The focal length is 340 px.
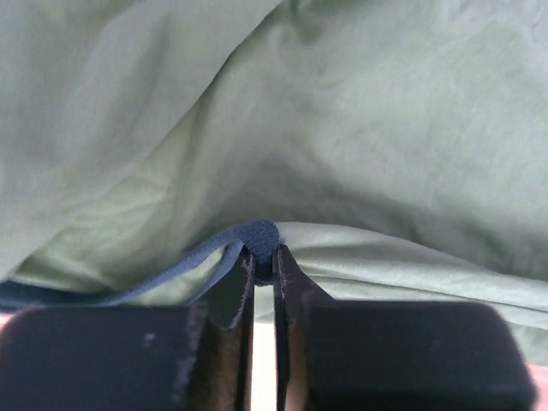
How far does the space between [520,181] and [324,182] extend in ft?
0.47

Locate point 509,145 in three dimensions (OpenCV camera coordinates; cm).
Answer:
(14.9, -3.9, 21.2)

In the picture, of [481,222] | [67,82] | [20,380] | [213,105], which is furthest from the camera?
[481,222]

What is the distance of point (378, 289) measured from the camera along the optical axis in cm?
21.0

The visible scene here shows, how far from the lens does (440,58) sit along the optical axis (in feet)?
0.57

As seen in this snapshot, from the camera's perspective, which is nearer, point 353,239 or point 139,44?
point 139,44

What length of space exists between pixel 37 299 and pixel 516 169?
0.31 meters

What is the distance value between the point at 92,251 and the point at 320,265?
0.13 metres

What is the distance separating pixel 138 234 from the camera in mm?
189

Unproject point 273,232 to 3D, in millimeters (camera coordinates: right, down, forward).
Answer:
(-1, 11, 146)

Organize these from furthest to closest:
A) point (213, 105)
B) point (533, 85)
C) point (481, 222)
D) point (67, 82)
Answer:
point (481, 222), point (533, 85), point (213, 105), point (67, 82)

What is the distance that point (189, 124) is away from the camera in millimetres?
165

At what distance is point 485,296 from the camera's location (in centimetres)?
22.4

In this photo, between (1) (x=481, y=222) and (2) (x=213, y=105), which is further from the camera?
(1) (x=481, y=222)

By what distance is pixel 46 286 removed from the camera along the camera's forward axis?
7.44 inches

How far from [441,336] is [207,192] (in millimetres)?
163

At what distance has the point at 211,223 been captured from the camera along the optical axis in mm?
195

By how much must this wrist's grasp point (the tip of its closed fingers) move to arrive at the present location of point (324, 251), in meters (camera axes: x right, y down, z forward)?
(0.031, 0.007, 0.042)

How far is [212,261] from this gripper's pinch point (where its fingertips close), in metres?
0.05

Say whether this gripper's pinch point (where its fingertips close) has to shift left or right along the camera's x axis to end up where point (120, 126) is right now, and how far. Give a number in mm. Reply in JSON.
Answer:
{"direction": "left", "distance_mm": 61}

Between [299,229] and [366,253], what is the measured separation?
46mm

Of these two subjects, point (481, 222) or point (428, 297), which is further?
point (481, 222)

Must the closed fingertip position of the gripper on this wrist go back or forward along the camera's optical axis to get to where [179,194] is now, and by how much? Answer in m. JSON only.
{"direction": "forward", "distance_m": 0.033}

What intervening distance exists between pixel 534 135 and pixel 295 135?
6.22 inches

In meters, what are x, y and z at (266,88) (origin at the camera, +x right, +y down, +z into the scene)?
(-0.004, -0.058, 0.164)

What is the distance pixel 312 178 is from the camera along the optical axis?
0.19 metres

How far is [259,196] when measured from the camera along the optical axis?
193mm
